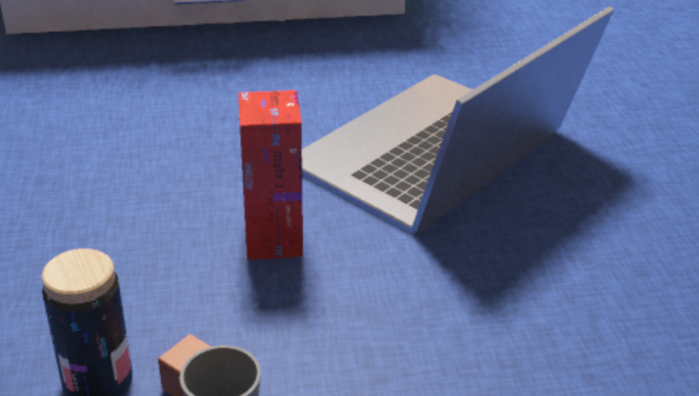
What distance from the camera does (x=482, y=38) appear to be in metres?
1.580

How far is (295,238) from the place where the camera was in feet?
3.583

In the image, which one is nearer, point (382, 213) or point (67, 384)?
point (67, 384)

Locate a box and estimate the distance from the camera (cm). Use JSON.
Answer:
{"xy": [272, 173], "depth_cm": 103.6}

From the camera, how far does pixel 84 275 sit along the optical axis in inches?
33.58

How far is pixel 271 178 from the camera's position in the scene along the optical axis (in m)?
1.040

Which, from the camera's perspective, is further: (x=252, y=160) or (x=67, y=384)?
(x=252, y=160)

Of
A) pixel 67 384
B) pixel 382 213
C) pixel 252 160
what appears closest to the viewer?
pixel 67 384

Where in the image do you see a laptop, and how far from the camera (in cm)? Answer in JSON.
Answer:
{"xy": [474, 141], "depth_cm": 110.2}

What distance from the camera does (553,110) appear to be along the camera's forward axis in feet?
4.146

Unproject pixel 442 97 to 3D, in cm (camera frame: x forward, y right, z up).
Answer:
(139.4, 13.6, 14.7)

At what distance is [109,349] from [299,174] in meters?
0.283

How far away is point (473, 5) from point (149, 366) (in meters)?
0.979

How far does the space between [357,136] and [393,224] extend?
0.188m

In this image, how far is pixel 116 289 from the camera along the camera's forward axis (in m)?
0.868

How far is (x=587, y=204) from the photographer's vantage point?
1.204 meters

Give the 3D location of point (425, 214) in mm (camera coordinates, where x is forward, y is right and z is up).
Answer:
(1126, 89, -20)

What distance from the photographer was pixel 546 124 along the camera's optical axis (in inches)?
50.43

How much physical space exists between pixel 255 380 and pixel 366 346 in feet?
0.680
